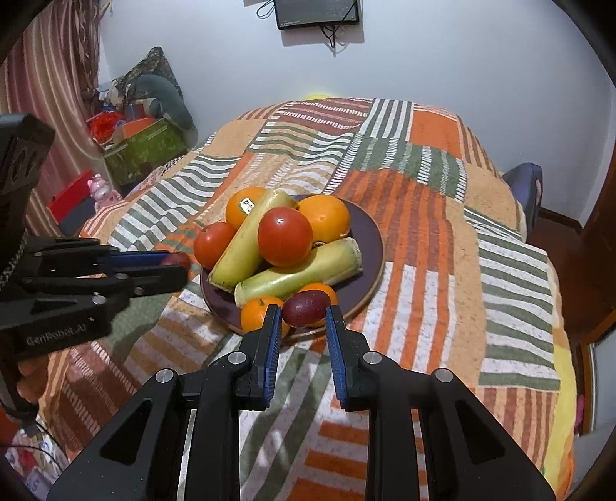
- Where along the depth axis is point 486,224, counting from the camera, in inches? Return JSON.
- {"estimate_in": 11.3}
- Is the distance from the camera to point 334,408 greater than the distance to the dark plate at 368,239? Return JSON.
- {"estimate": false}
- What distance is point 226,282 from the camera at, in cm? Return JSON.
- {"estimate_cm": 20.8}
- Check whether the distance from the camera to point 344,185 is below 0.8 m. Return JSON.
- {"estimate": true}
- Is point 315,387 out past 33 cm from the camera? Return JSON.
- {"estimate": false}
